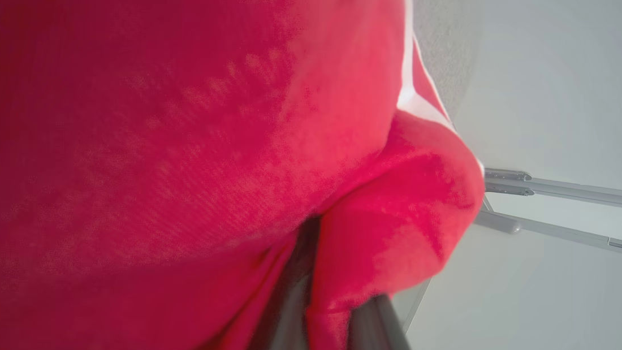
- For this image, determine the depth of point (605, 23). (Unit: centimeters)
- Relative to the camera, point (605, 23) sits at a depth of 36.9 centimeters.
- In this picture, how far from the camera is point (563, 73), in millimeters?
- Point (563, 73) appears at a camera distance of 473 millimeters.
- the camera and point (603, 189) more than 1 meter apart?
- No
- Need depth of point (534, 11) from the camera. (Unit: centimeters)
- The camera is separated from point (534, 11) by 41.4 centimeters.
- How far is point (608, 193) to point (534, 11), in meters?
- Measured point to point, point (608, 193) and point (534, 11) are 0.470 meters apart.
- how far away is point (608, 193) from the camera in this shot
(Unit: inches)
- Point (608, 193) appears at a camera distance of 22.7 inches.
